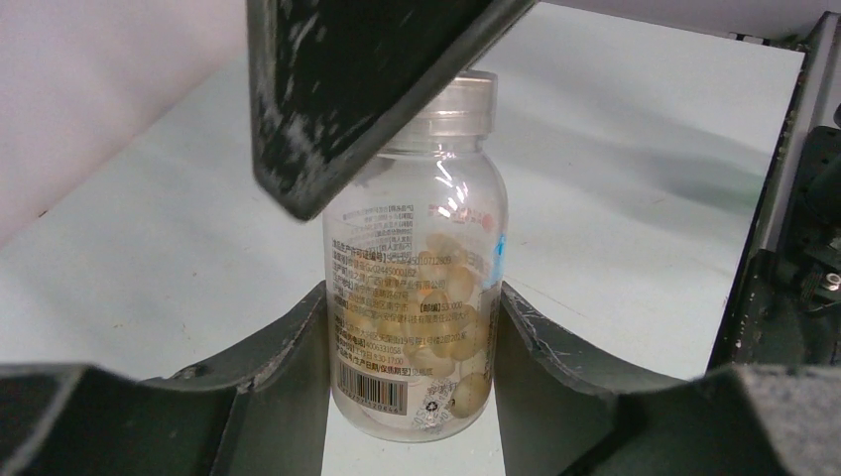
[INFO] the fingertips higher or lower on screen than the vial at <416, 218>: Lower.
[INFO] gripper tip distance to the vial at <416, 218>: 0.056 meters.
